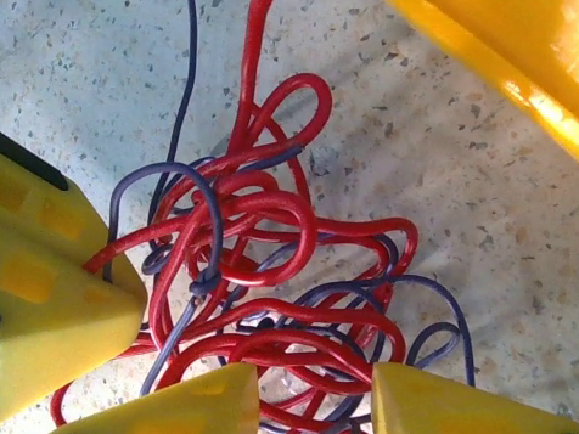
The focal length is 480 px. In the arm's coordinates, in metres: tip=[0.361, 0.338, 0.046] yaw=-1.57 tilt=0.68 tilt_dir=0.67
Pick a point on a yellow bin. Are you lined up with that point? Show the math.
Yellow bin: pixel (568, 6)
Spot straight below the gripper: (339, 370)
Offset right in the picture ≈ 0.046 m
Offset up in the picture ≈ 0.060 m
Picture right, in the arm's axes = (cos(yaw), sin(yaw)) = (cos(-1.57), sin(-1.57)) = (0.001, -1.000)
Picture up, in the arm's axes = (-sin(yaw), cos(yaw)) = (1.000, 0.001)
Move = offset right × picture right + offset up × picture up = 0.046 × (0.001, -1.000) + 0.060 × (1.000, 0.001) = (0.060, -0.046) m
Goal = tip + move = (0.361, 0.338) + (0.060, -0.046) = (0.421, 0.292) m
Distance to move = √(0.060² + (-0.046)²) = 0.076 m
Lined up (within 0.02 m)? 0.076 ≥ 0.02, so no
